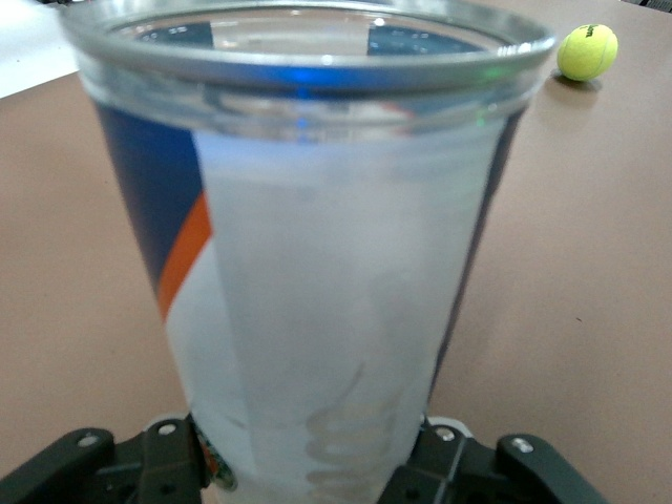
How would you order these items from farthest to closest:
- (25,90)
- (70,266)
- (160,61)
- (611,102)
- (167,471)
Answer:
1. (611,102)
2. (25,90)
3. (70,266)
4. (167,471)
5. (160,61)

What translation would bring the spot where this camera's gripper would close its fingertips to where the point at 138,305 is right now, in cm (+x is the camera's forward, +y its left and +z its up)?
(10.1, 12.1, 3.1)

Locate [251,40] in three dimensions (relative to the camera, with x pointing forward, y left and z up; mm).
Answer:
(130, 28, 69)

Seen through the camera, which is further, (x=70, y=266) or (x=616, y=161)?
(x=616, y=161)

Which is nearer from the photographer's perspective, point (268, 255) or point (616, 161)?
point (268, 255)

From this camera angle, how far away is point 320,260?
0.254ft

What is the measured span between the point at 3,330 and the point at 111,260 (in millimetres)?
72

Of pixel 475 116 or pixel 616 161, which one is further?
pixel 616 161

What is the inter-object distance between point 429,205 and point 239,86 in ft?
0.136

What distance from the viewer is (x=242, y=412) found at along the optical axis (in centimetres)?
10.0

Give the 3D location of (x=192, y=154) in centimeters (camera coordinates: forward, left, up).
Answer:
(6.8, 2.5, 1.7)

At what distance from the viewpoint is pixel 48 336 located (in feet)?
0.802

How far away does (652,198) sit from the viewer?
391mm

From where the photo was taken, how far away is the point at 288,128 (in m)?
0.065

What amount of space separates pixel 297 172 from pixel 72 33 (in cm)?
4.8

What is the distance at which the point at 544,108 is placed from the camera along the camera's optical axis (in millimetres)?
493

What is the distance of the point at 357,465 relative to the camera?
0.108 meters

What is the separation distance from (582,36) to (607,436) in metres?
0.491

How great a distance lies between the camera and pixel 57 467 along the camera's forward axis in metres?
0.095

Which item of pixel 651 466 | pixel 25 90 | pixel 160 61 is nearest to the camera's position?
pixel 160 61

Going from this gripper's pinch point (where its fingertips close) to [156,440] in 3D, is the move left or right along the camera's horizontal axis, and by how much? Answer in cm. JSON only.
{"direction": "left", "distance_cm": 3.9}

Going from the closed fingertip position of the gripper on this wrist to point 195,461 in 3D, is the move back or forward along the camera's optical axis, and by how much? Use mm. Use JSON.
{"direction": "back", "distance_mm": 57}

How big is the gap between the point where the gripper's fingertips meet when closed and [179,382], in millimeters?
109

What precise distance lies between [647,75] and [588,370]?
21.62 inches

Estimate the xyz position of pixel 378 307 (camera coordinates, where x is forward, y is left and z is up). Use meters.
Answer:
(0.085, -0.008, -0.011)

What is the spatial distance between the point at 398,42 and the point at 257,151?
96mm

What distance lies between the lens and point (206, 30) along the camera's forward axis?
122 millimetres
